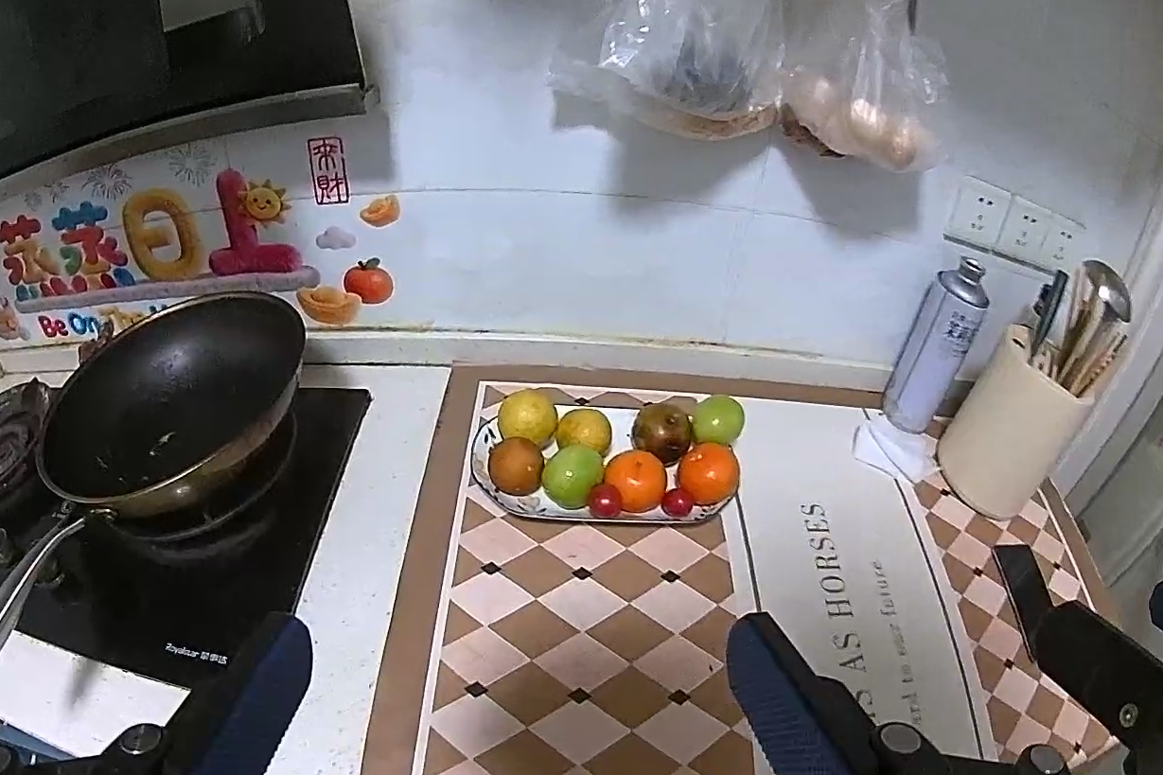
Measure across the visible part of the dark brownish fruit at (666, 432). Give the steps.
Real size ~ 6.1 cm
Endpoints: (637, 415), (689, 445)
Apparent size = sqrt((689 - 637)**2 + (445 - 415)**2) = 60 px
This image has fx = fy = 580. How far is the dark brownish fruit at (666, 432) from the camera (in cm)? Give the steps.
Distance = focal length * real size / apparent size = 580 * 6.1 / 60 = 59.0 cm
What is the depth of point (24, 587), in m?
0.311
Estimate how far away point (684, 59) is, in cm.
35.0
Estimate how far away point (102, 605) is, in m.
0.464
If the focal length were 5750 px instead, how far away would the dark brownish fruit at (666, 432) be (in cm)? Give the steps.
Distance = focal length * real size / apparent size = 5750 * 6.1 / 60 = 584.6 cm
